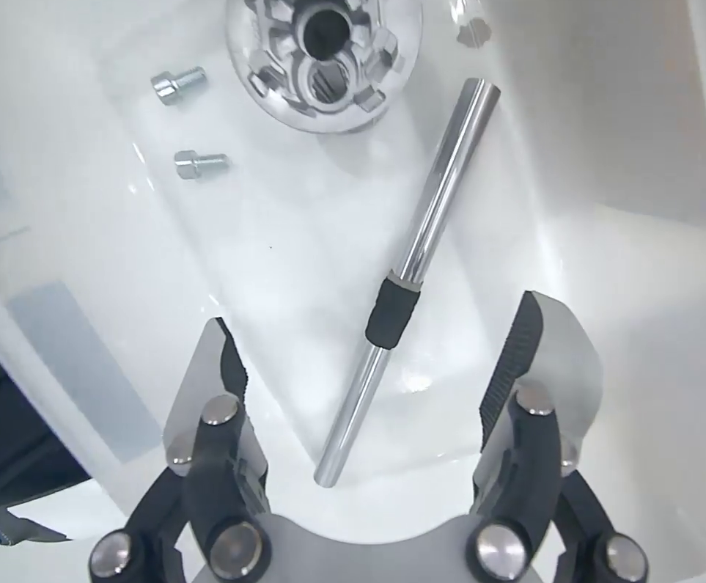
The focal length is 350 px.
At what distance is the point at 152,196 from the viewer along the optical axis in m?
0.20

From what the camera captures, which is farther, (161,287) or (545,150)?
(161,287)

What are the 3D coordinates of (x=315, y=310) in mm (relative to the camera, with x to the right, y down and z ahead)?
(-23, 12, 213)

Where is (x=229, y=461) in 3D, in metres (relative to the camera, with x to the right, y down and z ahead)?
(-0.026, 0.036, 0.076)

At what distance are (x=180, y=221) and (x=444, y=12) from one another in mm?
172

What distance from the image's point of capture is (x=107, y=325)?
21.8 centimetres

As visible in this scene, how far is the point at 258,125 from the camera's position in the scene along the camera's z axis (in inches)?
7.27

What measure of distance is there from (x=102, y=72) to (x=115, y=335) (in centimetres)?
14.3

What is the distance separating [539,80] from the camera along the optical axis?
149 mm

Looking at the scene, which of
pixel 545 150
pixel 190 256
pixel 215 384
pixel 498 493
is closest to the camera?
pixel 498 493

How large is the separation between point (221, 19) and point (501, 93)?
0.14m

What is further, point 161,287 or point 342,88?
point 161,287

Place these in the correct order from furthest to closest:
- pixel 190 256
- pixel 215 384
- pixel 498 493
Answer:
1. pixel 190 256
2. pixel 215 384
3. pixel 498 493

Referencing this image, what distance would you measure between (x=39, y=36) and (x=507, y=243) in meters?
0.26

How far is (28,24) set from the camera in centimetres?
16.8

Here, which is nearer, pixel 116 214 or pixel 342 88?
pixel 342 88

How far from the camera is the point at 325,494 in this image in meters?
0.24

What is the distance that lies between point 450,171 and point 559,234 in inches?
2.66

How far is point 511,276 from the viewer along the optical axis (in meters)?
0.19

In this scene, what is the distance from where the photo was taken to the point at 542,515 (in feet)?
0.20

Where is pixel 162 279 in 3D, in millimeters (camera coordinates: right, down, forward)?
(-112, -6, 216)

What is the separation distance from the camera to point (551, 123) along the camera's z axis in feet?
0.51

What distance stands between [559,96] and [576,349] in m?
0.13
